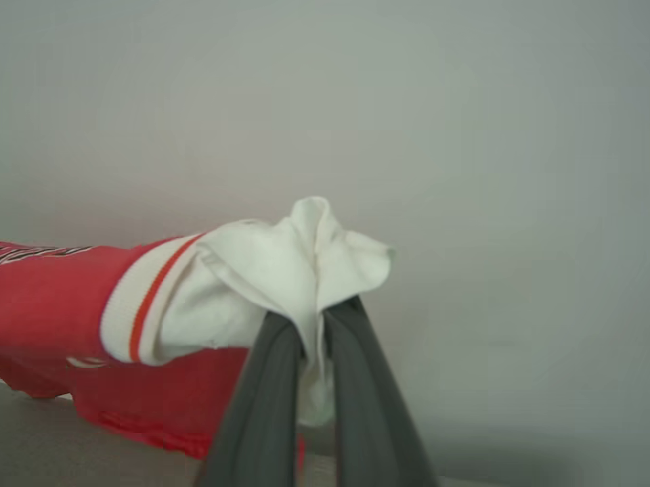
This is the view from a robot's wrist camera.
1. how far away is the point at (559, 309) from the camera in this shot
(A) 0.043m (B) 0.086m (C) 0.341m (D) 0.171m
(C) 0.341m
2. what is distance of the point at (400, 314) to the camera
(A) 0.361m (B) 0.170m
(A) 0.361m
3. Which is the far one, the point at (598, 348) or the point at (29, 145)?
(A) the point at (598, 348) (B) the point at (29, 145)
(A) the point at (598, 348)
4. At what distance from the camera does the point at (462, 287) appear?
(A) 0.336m (B) 0.702m
(A) 0.336m
